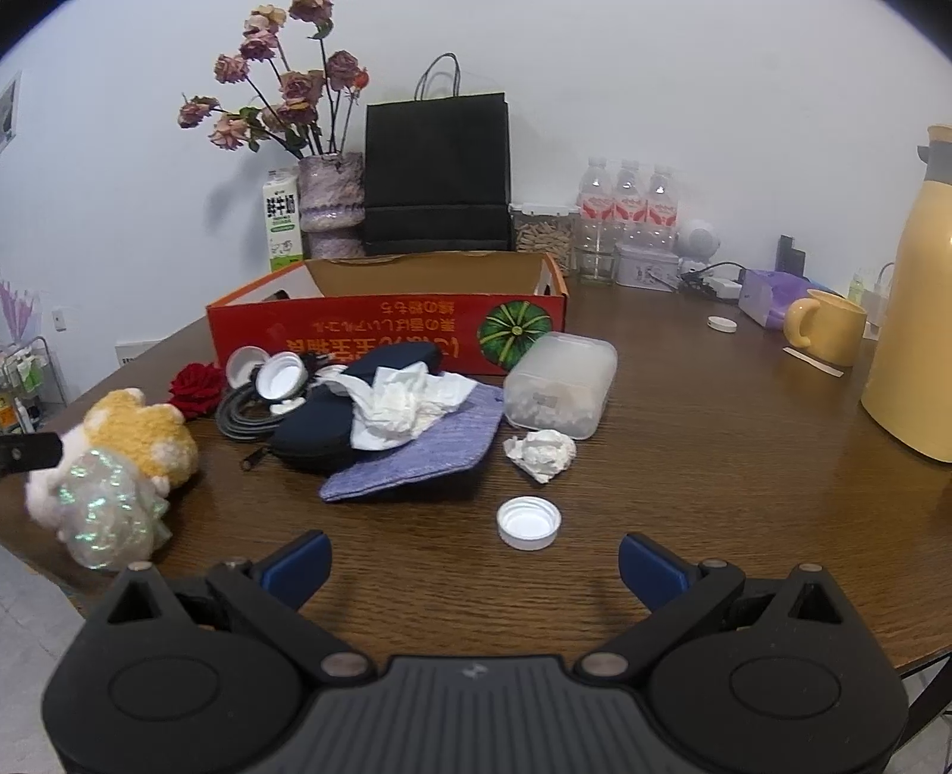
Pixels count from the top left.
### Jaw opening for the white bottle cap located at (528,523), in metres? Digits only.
0.031

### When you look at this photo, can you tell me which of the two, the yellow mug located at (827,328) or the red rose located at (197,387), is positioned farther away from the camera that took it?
yellow mug

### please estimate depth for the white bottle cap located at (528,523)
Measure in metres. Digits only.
0.207

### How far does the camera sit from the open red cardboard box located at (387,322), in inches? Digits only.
13.6

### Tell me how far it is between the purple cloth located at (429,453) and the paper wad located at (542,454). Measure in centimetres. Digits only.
6.4

